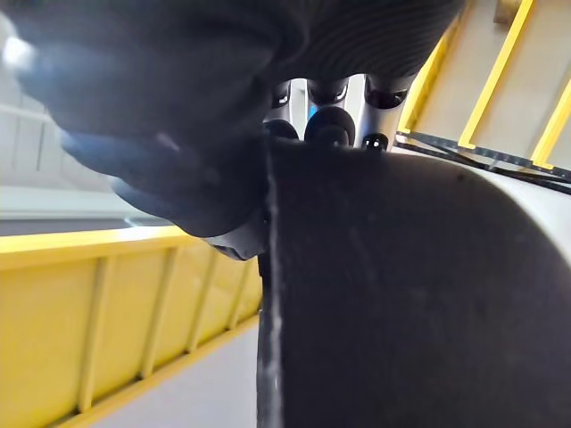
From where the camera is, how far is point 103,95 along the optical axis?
0.140 feet

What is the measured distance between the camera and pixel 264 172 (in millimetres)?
68

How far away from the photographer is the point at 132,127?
0.048 metres

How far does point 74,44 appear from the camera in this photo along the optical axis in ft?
0.114

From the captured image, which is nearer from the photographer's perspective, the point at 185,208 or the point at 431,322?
the point at 431,322

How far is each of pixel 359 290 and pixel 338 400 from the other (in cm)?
1.7

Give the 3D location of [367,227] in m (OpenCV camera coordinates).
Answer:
(0.017, 0.001, 0.053)

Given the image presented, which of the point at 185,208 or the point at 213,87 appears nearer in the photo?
the point at 213,87

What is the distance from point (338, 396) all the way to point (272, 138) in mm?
58

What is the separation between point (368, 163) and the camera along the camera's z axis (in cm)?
6.4

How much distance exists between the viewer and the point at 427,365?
39mm

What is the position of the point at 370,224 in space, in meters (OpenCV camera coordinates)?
(0.018, 0.000, 0.054)

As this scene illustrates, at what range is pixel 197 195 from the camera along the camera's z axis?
0.069 m

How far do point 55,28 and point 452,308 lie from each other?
7.0 cm

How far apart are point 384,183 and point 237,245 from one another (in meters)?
0.055

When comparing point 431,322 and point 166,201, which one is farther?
point 166,201

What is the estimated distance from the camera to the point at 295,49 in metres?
0.046

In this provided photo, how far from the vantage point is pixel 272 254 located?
4.8 cm

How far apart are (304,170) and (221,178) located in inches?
0.82

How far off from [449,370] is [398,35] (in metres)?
0.058

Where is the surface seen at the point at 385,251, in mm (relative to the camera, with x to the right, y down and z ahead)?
(20, 5, 50)
